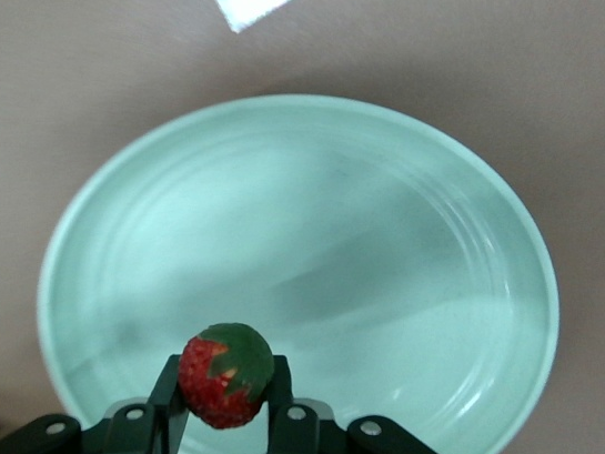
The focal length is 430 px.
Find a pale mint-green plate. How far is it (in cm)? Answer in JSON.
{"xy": [394, 235], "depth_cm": 16.9}
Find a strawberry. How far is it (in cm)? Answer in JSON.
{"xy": [227, 375], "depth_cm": 12.9}
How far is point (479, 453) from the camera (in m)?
0.183
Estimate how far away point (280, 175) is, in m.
0.165
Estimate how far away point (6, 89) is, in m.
0.167
